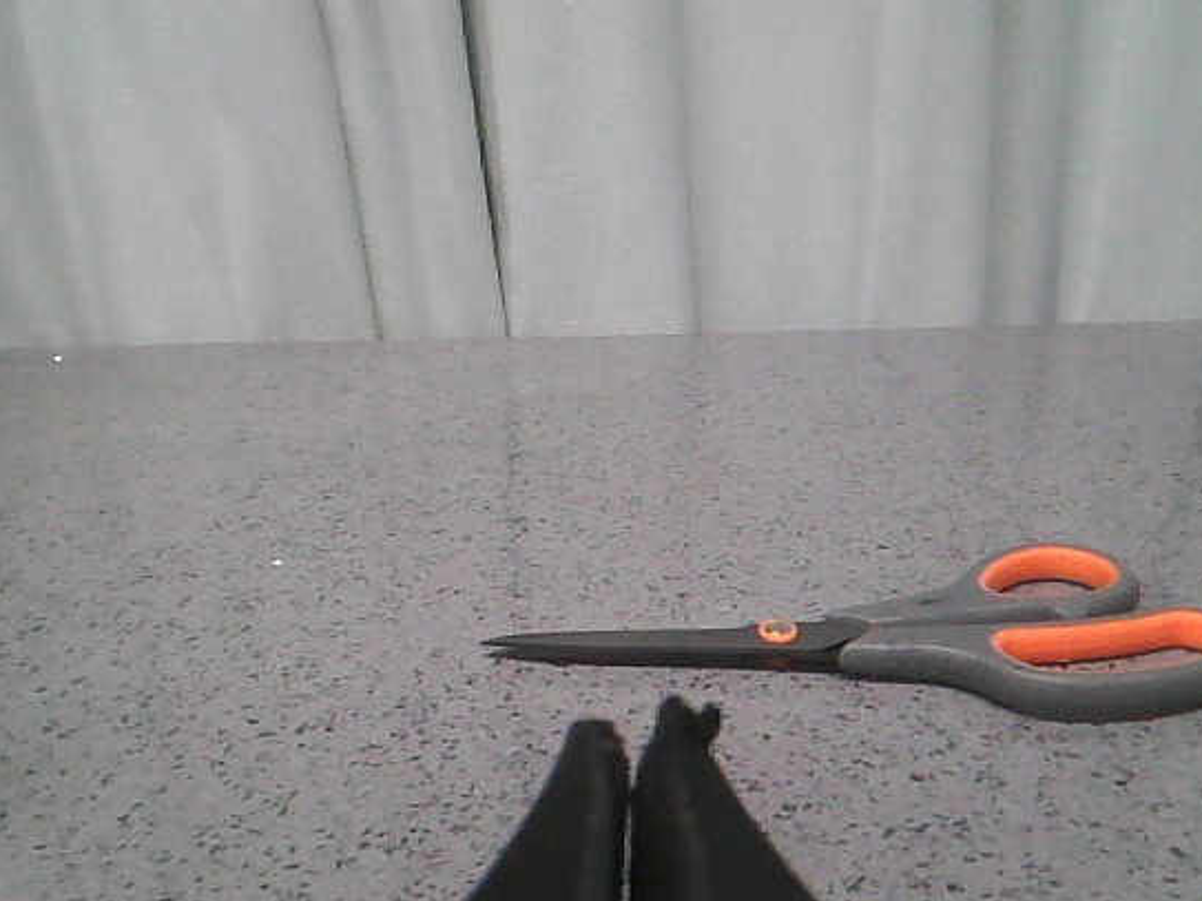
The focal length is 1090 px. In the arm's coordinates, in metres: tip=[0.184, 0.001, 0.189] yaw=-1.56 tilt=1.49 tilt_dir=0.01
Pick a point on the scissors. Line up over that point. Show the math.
Scissors: at (1037, 632)
Where the gripper would land: below the picture
Offset right in the picture ≈ 0.109 m
Offset up in the picture ≈ 0.157 m
Picture right, in the arm's axes = (cos(yaw), sin(yaw)) = (cos(-1.56), sin(-1.56)) = (0.011, -1.000)
Picture up, in the arm's axes = (-sin(yaw), cos(yaw)) = (1.000, 0.011)
Move = offset right × picture right + offset up × picture up = 0.109 × (0.011, -1.000) + 0.157 × (1.000, 0.011) = (0.158, -0.107) m
Target = tip + move = (0.184, 0.001) + (0.158, -0.107) = (0.342, -0.106) m
Length of the move = √(0.158² + (-0.107)²) = 0.191 m
Already lined up (within 0.02 m)? 0.191 ≥ 0.02, so no
